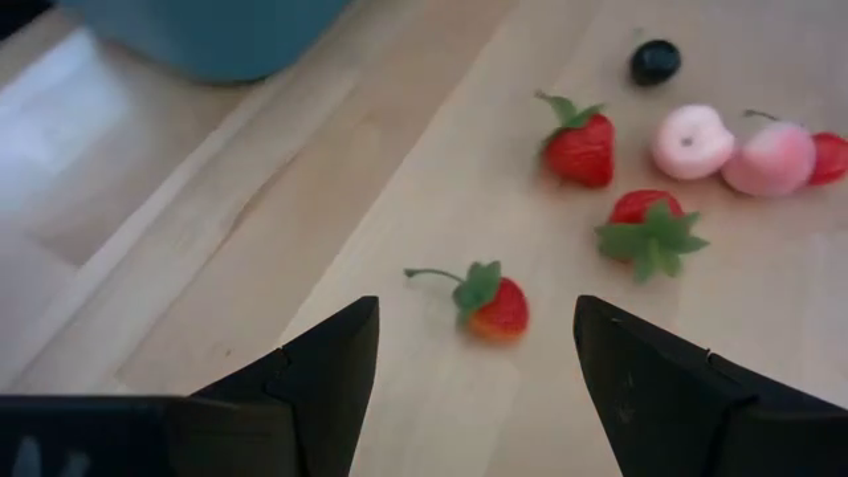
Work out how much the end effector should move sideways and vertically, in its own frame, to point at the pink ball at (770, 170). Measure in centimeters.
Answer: It's 14.2 centimeters right and 2.1 centimeters up in the gripper's frame.
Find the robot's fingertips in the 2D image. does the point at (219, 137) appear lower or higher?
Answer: The point at (219, 137) is higher in the 2D image.
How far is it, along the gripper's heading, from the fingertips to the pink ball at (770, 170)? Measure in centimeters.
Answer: Estimated 9.3 centimeters.
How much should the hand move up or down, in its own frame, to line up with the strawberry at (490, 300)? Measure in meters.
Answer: It's 0.022 meters down.
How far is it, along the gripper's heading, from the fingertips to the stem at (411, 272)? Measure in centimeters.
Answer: Estimated 7.5 centimeters.
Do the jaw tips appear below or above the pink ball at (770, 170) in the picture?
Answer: The jaw tips appear below the pink ball at (770, 170) in the picture.
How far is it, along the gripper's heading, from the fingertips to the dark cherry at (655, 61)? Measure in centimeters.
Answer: Estimated 14.7 centimeters.
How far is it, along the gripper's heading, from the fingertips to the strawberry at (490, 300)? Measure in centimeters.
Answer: Estimated 5.3 centimeters.
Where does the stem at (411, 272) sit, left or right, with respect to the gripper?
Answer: Left, I think.
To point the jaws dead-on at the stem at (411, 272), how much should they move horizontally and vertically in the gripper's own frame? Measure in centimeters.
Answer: To line the gripper up with the stem at (411, 272) in its own frame, it should move 1.8 centimeters left and 2.0 centimeters down.
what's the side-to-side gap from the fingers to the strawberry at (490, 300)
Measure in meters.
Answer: Around 0.014 meters right.
